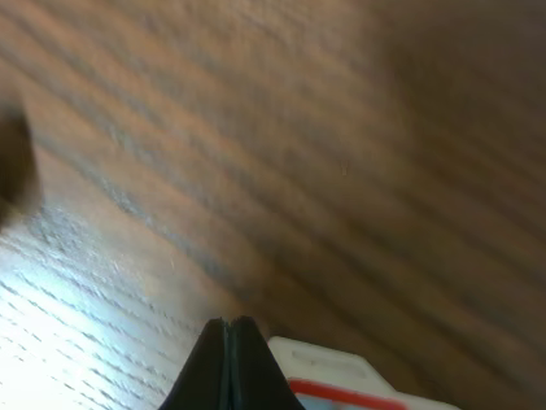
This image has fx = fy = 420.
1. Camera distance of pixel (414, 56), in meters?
Roughly 0.134 meters
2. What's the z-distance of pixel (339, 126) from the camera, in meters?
Roughly 0.130 meters
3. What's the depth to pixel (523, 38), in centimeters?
Roughly 13.9 centimeters
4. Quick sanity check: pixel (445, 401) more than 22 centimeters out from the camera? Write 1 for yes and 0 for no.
0
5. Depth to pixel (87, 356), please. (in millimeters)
Roughly 119 millimeters
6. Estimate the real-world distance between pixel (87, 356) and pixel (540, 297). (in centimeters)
Roughly 13.7 centimeters
